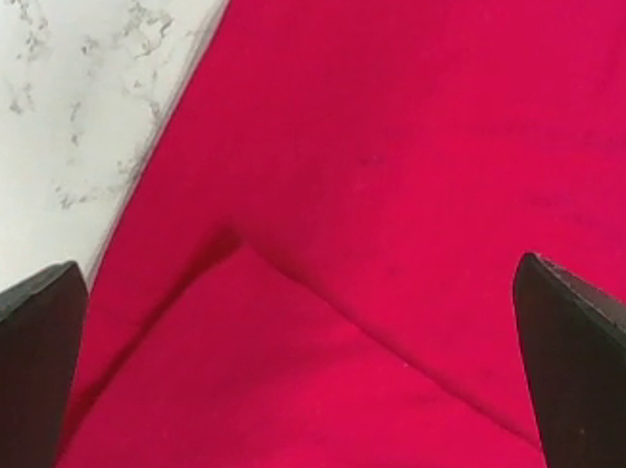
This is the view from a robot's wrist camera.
[request] what's the side-to-side gap from the fingers to the red cloth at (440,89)
[reply] 65 mm right
[request] How far away along the pointing direction is the red cloth from the gripper fingertips?
[reply] 175 mm
